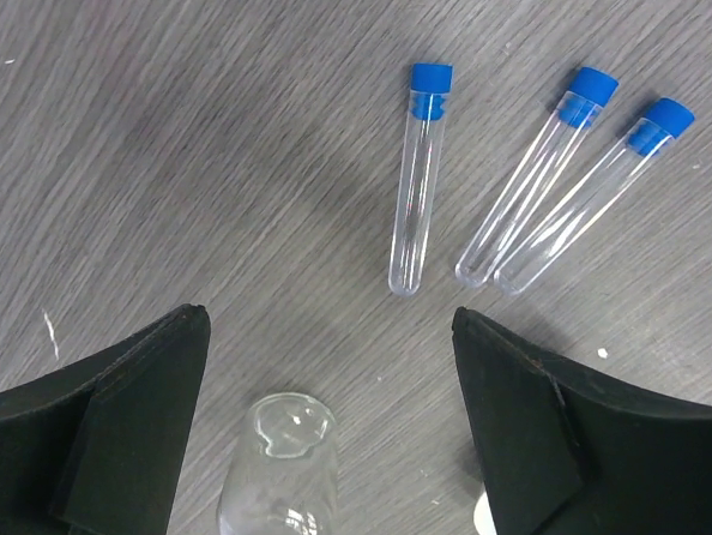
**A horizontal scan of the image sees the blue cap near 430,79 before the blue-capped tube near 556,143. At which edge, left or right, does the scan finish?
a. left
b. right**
b

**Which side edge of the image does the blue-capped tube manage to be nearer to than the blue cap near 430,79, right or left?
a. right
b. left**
a

